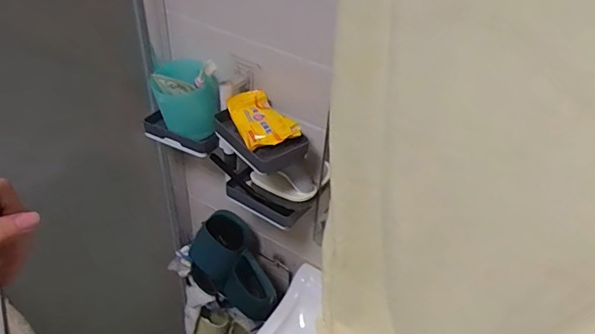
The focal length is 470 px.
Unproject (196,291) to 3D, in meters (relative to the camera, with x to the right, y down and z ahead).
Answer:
(-0.233, 0.287, 1.074)

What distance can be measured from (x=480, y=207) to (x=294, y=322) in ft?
1.45

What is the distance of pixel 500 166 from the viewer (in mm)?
499

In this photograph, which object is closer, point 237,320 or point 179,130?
point 179,130

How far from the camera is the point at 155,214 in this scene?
100.7cm

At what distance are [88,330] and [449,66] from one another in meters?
1.11

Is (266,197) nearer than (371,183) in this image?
No

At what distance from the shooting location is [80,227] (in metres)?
1.01

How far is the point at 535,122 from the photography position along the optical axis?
1.459 feet

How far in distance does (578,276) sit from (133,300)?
983mm

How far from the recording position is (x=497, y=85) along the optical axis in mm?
448

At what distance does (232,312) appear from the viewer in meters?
1.04

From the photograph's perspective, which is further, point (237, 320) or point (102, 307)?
point (102, 307)

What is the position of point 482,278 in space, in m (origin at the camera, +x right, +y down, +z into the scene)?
(0.236, 0.142, 0.597)

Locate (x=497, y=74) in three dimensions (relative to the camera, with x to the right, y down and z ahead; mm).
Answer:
(190, -88, 442)

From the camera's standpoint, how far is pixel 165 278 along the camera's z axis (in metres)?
1.13

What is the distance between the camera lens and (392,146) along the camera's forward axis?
578 mm

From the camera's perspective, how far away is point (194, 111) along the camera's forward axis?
75.2 centimetres

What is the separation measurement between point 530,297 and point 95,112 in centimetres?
76.6

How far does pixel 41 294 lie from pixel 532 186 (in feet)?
3.61

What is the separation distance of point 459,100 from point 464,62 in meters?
0.04

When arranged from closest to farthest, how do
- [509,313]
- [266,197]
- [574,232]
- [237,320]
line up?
[574,232]
[509,313]
[266,197]
[237,320]

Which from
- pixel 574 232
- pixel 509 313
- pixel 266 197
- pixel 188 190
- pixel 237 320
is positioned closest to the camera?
pixel 574 232
